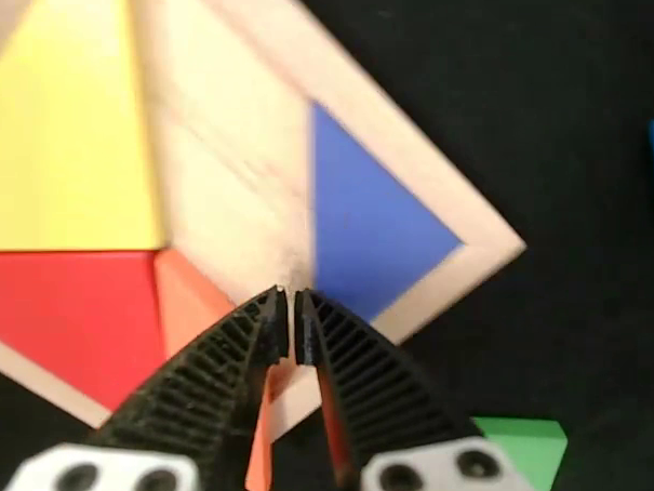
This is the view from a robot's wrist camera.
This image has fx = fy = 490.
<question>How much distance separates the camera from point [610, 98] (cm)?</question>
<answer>10.1cm.</answer>
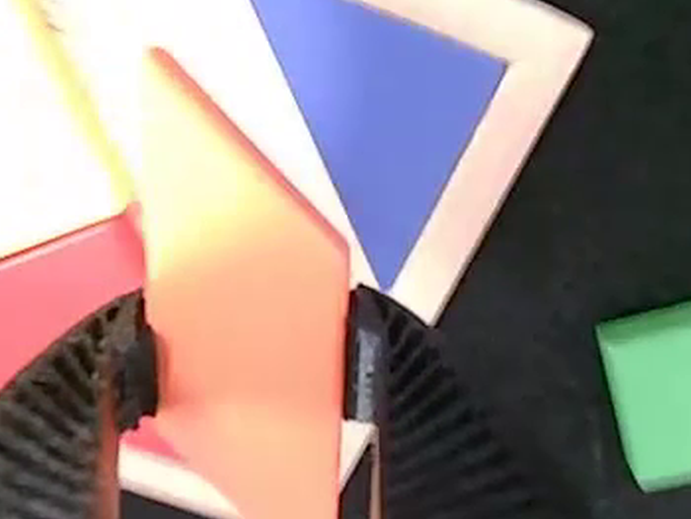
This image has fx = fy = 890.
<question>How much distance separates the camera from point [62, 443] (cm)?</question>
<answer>9.9cm.</answer>
